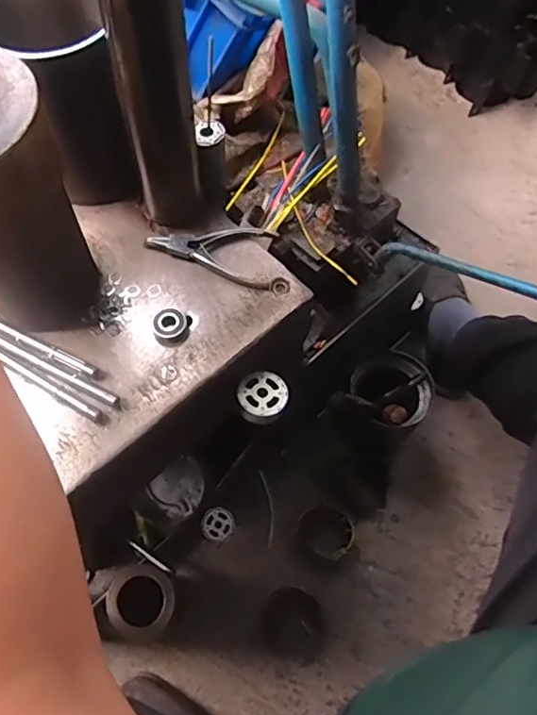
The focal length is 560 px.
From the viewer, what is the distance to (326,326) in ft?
2.497

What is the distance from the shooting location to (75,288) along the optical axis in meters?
0.542

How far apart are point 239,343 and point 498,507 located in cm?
60.4

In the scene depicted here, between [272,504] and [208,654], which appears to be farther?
[272,504]

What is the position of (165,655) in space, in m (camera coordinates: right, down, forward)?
(-0.150, 0.427, 0.807)

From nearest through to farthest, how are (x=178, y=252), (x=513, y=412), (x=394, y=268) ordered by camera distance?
(x=178, y=252) → (x=513, y=412) → (x=394, y=268)

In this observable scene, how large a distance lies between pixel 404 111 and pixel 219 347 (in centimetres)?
102.5

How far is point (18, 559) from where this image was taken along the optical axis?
0.212 meters

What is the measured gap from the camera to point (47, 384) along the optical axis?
1.678 feet

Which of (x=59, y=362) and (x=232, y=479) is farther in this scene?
(x=232, y=479)

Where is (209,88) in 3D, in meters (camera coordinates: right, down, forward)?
(-0.083, -0.370, 0.761)

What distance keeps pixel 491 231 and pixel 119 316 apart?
2.952ft

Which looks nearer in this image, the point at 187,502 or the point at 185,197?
the point at 185,197

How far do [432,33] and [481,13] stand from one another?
12.5 cm

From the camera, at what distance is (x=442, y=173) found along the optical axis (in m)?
1.241

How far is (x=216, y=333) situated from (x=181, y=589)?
0.475 m

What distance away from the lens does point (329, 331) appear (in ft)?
2.519

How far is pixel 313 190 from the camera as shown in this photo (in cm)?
73.1

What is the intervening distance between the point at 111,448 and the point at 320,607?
500 mm

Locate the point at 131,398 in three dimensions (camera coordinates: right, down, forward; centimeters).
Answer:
(-12.9, 3.8, 51.9)

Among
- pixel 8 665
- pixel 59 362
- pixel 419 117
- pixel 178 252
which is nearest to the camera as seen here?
pixel 8 665

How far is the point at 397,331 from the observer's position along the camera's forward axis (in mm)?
1020

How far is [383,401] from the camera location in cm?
81.7
